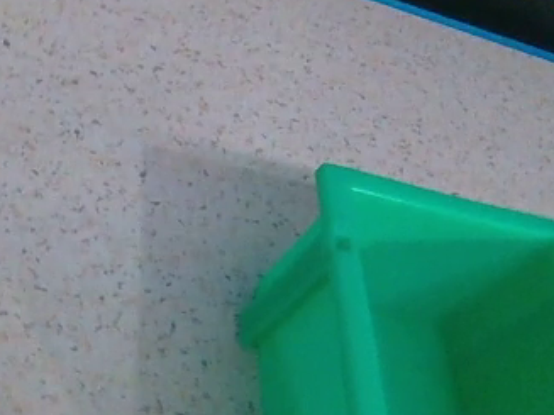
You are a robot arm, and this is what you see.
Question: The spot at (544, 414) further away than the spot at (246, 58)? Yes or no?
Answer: no

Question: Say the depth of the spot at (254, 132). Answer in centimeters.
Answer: approximately 36.2cm

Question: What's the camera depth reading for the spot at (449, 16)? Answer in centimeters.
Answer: approximately 56.5cm

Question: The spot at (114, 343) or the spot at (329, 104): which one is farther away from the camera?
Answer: the spot at (329, 104)

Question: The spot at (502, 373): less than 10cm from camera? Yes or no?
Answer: no

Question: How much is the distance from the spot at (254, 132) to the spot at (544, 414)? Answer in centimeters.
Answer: approximately 19.1cm

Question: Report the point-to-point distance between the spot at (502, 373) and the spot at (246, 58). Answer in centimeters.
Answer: approximately 21.9cm

